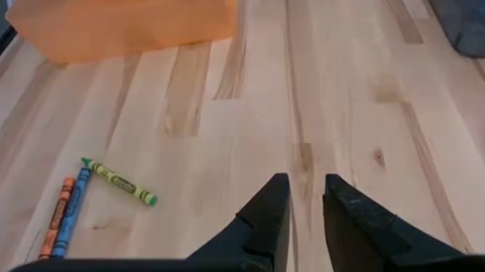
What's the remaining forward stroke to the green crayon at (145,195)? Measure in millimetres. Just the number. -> 149
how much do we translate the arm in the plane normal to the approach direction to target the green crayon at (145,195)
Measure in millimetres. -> left by 127; down by 90
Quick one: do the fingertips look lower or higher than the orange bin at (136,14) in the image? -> lower
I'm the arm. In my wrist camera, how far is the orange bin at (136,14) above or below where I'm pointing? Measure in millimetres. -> up by 56
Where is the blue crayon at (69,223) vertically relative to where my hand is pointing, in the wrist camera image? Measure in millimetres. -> down by 104
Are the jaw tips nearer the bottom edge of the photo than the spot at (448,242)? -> no
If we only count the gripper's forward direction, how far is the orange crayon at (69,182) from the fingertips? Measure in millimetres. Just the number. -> 160
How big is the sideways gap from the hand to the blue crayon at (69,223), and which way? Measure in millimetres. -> left by 184
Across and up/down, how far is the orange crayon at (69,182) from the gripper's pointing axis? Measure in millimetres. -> left by 199; down by 84
